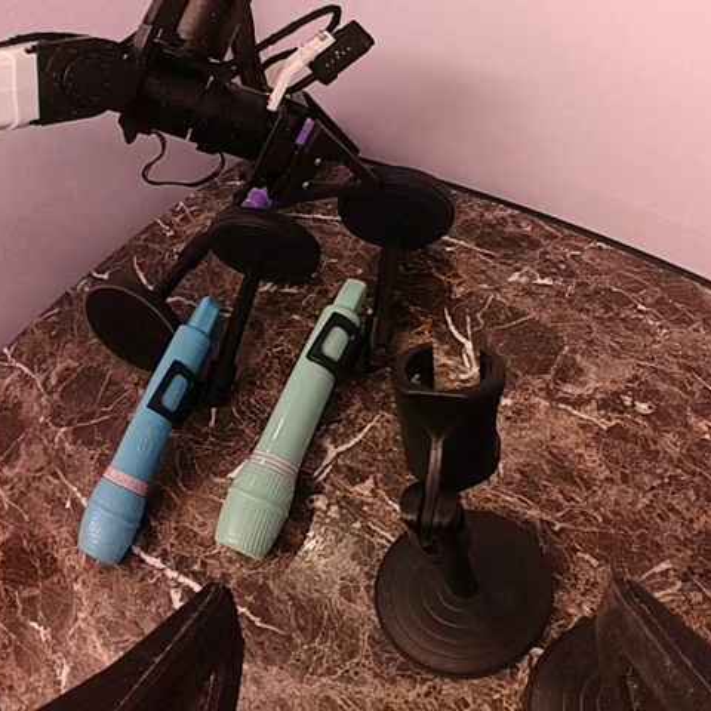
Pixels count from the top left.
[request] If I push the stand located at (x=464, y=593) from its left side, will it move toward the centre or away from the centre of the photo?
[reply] Away from the centre
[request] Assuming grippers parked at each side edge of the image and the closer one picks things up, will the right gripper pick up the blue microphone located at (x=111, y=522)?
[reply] No
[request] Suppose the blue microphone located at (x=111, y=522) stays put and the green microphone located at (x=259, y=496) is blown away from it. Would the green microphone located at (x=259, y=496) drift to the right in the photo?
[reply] Yes
